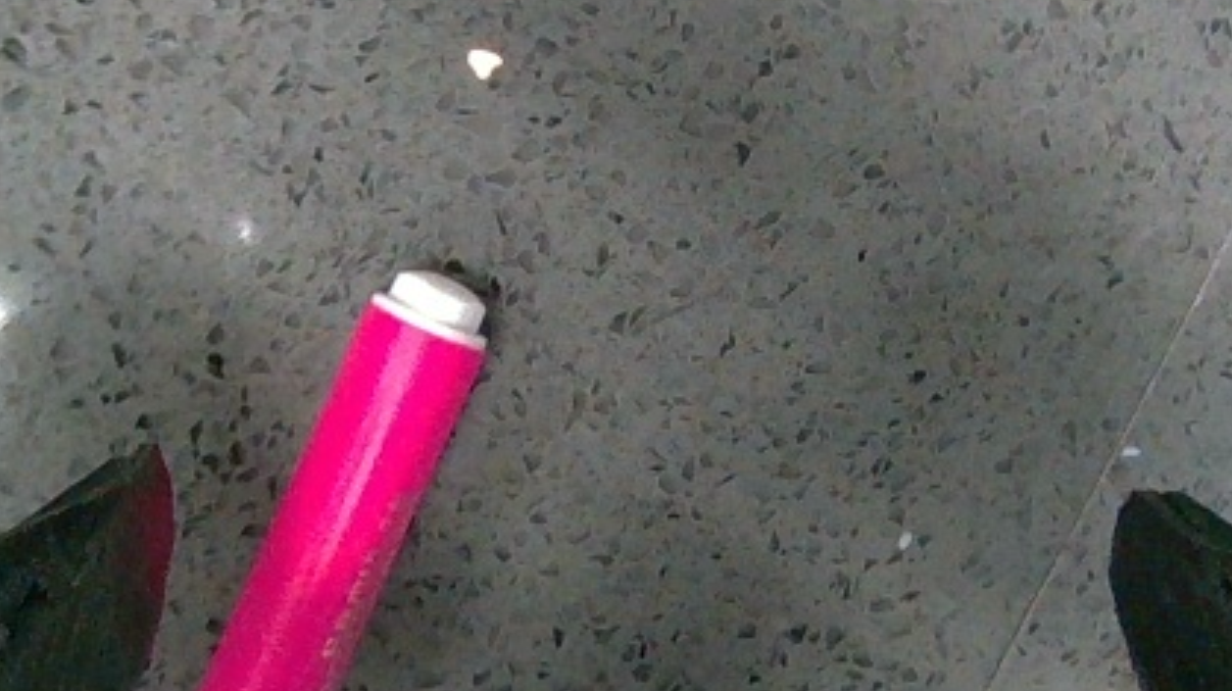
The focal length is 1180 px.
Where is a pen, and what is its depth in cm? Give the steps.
Pixel: (310, 633)
Endpoints: (243, 594), (356, 644)
Size in pixels = √((356 - 243)² + (644 - 594)²) = 124 px
Real size ≈ 1.4 cm
Depth = focal length × real size / size in pixels = 1180 × 1.4 / 124 = 13.3 cm
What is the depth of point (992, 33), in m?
0.161
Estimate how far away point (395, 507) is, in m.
0.131
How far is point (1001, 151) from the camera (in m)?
0.162
